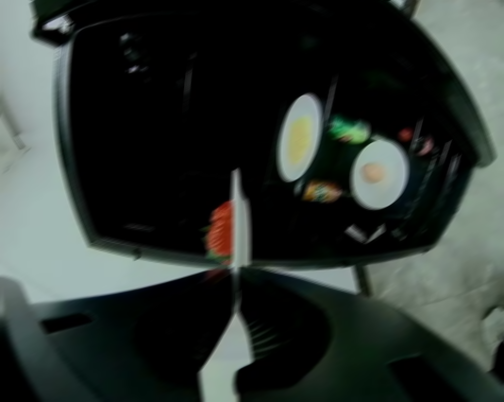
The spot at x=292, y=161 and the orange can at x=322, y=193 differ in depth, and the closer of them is the spot at x=292, y=161.
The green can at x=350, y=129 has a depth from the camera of 0.330 m.
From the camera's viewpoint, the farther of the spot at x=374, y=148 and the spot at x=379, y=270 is the spot at x=379, y=270.
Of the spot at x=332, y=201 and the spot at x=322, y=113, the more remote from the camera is the spot at x=332, y=201.
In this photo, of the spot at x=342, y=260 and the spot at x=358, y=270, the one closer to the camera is the spot at x=342, y=260.
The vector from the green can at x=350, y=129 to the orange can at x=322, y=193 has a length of 0.181 m.
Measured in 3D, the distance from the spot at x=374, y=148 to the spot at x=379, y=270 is 0.698 m.
